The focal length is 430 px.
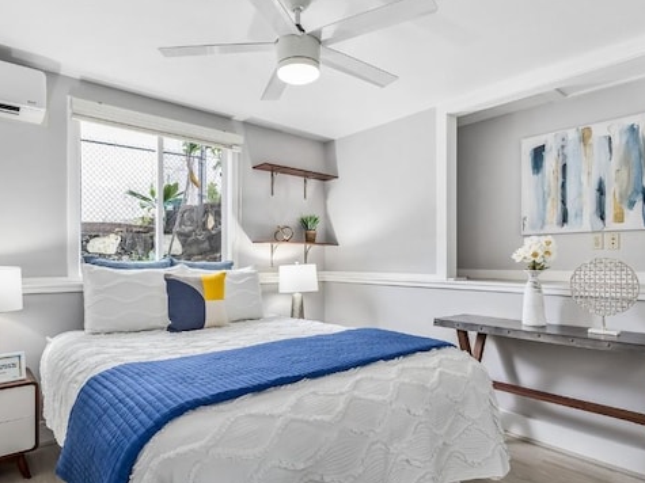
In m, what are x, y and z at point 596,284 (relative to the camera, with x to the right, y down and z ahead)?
(1.52, 0.24, 2.44)

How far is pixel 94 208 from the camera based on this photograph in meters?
3.11

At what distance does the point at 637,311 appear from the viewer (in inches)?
97.8

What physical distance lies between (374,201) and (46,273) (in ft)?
8.78

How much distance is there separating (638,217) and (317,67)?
227 centimetres

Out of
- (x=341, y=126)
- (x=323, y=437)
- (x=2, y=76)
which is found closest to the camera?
(x=323, y=437)

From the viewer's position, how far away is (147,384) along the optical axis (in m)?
1.48

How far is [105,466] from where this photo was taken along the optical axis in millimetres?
1226

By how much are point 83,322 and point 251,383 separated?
76.9 inches

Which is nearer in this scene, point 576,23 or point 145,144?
point 576,23

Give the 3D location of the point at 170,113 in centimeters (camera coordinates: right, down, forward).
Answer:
(-120, -101, 343)

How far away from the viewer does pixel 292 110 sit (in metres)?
3.64

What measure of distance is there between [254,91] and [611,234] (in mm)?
2664

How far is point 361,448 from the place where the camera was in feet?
4.79

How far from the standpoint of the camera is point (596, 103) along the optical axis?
3052 mm

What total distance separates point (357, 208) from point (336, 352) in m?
2.44

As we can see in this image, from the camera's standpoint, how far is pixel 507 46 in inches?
101

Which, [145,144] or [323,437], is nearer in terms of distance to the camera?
[323,437]

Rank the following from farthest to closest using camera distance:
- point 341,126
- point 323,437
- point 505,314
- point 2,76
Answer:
1. point 341,126
2. point 505,314
3. point 2,76
4. point 323,437

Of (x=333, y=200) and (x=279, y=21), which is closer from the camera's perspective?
(x=279, y=21)

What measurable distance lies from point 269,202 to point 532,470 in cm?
291

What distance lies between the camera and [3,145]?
2648mm

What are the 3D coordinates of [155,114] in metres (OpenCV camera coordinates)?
(-1.29, -0.97, 3.34)
